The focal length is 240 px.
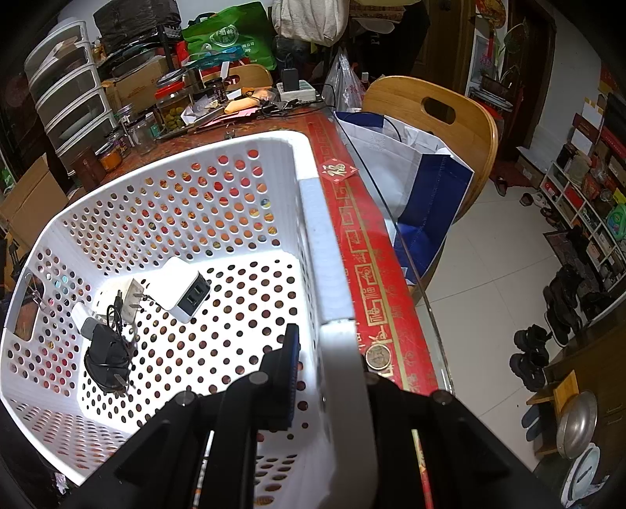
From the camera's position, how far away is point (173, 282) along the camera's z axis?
18.8 centimetres

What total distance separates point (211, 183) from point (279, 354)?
0.143 meters

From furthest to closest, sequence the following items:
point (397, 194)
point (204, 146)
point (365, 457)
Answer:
1. point (397, 194)
2. point (204, 146)
3. point (365, 457)

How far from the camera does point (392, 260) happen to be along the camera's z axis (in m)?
0.238

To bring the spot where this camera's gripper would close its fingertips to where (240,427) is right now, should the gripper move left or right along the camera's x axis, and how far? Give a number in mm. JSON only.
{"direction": "left", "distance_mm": 22}

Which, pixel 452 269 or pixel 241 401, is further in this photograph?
pixel 452 269

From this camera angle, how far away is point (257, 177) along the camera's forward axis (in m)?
0.173

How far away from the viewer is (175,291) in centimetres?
18.3

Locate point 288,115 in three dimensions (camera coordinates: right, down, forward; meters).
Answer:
(-0.051, -0.367, 0.487)

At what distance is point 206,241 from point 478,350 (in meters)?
1.143

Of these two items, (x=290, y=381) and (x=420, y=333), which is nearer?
(x=290, y=381)

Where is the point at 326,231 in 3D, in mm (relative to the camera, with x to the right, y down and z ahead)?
(6, -14, 91)

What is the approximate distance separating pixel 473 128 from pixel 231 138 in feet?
1.627

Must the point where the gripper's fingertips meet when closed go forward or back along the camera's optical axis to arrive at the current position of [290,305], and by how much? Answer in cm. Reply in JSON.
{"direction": "forward", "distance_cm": 7.3}

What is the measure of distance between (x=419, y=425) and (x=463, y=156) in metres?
0.491

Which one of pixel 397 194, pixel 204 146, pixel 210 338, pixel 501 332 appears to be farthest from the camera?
pixel 501 332

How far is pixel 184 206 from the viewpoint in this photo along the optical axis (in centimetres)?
18.3

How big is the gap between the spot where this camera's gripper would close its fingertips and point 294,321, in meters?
0.066

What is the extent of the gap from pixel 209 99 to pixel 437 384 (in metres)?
0.760

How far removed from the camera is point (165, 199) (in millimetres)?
174

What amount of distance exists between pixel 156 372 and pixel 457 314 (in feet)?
3.780

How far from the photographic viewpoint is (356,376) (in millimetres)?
65

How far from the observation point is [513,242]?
3.896ft

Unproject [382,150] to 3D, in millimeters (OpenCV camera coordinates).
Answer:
(143, -234, 419)

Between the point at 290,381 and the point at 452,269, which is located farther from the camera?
the point at 452,269

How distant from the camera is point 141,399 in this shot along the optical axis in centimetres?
15.4

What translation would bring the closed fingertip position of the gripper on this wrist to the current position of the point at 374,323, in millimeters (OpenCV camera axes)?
(55, 10, 72)
